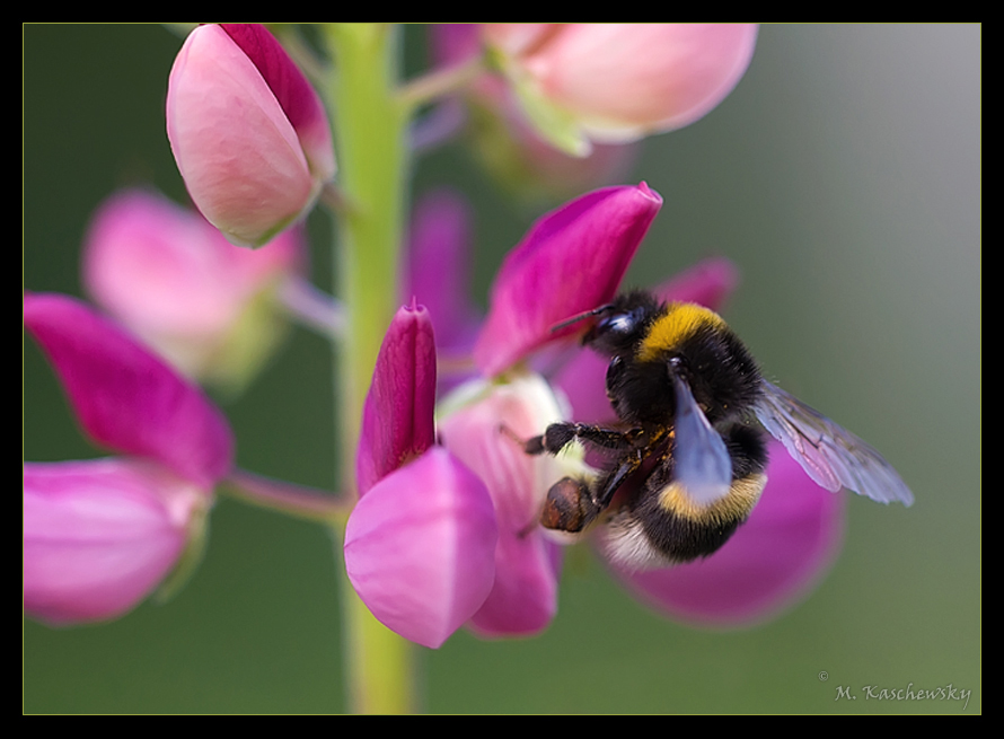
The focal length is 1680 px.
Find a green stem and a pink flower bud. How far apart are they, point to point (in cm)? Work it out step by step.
Green stem: at (370, 306), depth ≈ 10.4 cm
Pink flower bud: at (623, 73), depth ≈ 10.0 cm
Offset across the image ≈ 2.1 cm
Depth offset = 10.4 − 10.0 = 0.4 cm
Straight-line distance = √(offset across the image² + depth offset²) = √(2.1² + 0.4²) = 2.1 cm
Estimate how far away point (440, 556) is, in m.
0.084
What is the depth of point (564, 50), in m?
0.102
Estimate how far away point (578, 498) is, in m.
0.092
